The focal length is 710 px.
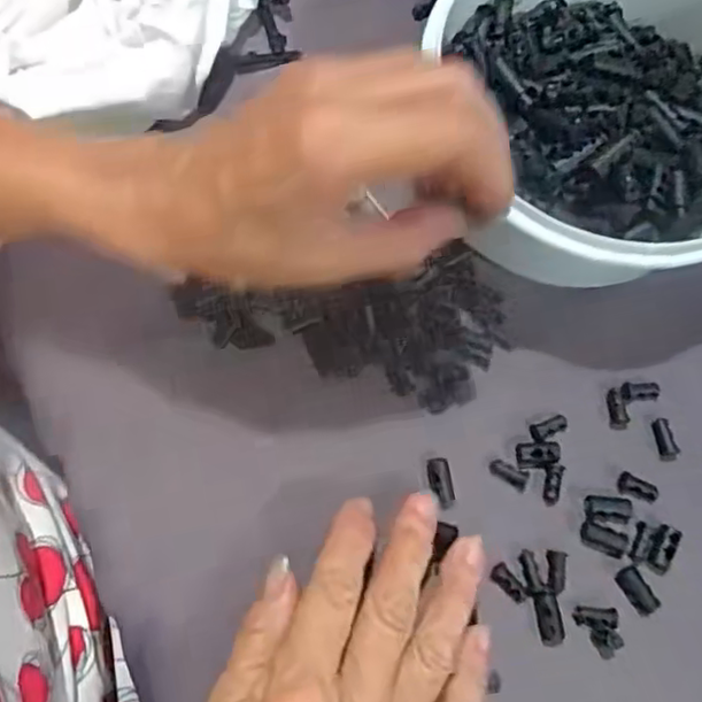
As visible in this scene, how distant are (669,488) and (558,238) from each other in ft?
0.43

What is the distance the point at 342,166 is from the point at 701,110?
0.707 ft

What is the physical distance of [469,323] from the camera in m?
0.34

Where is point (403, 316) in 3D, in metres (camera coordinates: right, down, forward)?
(0.025, -0.017, 0.340)

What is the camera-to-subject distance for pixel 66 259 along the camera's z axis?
12.70 inches

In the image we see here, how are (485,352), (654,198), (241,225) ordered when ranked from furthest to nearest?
1. (485,352)
2. (654,198)
3. (241,225)

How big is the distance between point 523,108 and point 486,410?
13.4cm

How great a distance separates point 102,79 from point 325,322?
16.2 cm

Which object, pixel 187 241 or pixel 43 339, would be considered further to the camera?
pixel 43 339

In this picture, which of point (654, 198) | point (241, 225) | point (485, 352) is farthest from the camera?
point (485, 352)

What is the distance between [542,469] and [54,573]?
23.2cm

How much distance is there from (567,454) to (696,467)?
59 mm

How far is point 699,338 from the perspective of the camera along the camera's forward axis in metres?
0.35

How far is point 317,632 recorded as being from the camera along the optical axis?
10.70 inches

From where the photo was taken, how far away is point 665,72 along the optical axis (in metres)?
0.33

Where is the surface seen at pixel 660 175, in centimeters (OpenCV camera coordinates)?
(13.1, -7.6, 30.8)

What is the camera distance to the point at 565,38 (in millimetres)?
319

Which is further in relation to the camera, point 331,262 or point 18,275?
point 18,275

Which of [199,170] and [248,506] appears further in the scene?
[248,506]

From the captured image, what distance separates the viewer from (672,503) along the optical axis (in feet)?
1.09

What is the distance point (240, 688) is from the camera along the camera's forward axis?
0.877 ft

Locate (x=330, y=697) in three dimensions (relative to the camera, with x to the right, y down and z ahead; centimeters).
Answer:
(-0.8, 12.3, 26.2)

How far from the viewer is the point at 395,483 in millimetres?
322
